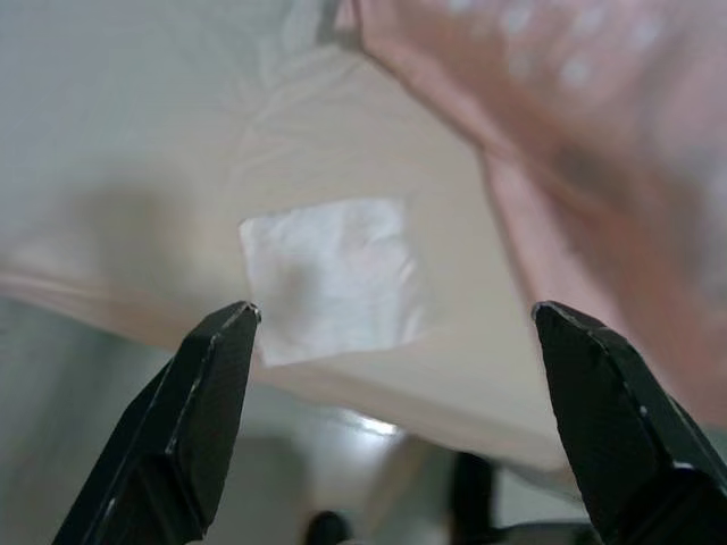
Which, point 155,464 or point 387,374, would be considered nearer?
point 155,464

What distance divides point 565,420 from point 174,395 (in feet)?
0.248

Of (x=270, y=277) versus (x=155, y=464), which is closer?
(x=155, y=464)

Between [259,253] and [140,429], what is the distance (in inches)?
8.50

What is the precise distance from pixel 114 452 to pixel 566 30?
28.9 centimetres

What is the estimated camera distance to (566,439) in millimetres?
94

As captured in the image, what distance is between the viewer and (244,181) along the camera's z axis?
0.288 m

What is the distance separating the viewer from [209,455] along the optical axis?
79 mm

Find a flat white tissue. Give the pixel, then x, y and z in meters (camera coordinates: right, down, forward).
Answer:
(329, 279), at (-0.022, 0.005, 0.277)

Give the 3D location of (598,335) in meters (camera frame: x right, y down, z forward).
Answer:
(0.043, 0.012, 0.087)

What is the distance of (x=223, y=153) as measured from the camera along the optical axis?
29.1 cm

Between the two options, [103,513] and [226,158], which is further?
[226,158]

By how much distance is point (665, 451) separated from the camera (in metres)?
0.066

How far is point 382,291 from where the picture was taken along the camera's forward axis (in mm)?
277

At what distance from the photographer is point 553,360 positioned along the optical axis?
10.3 centimetres

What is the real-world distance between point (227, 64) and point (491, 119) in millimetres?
178

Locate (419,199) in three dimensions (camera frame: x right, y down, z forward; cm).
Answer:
(3.3, -4.5, 29.0)

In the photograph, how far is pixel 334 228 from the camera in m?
0.284
